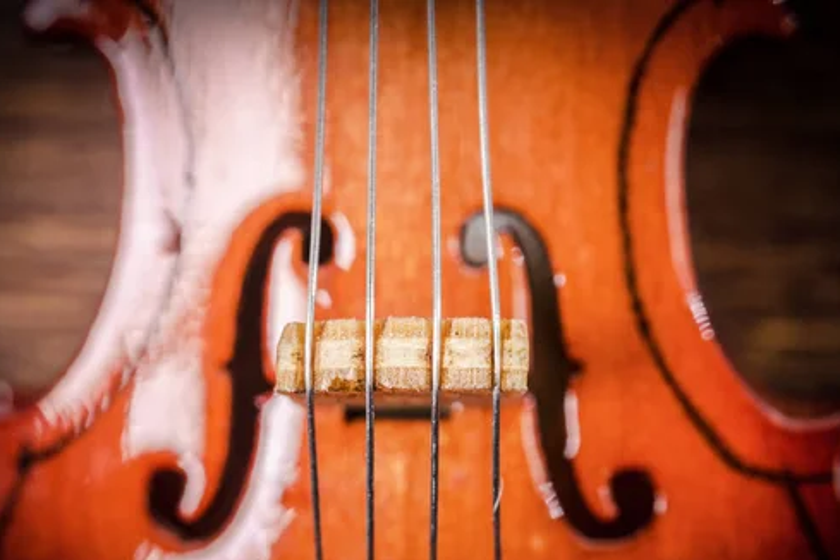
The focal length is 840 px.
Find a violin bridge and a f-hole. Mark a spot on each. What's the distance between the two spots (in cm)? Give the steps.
Violin bridge: at (404, 358), depth ≈ 3.4 cm
F-hole: at (557, 387), depth ≈ 4.1 cm
Offset across the image ≈ 0.8 cm
Depth offset = 4.1 - 3.4 = 0.7 cm
Total distance = √(offset across the image² + depth offset²) = √(0.8² + 0.7²) = 1.1 cm
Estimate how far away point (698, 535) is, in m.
0.04
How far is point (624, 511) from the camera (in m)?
0.04
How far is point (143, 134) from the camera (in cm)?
4.3
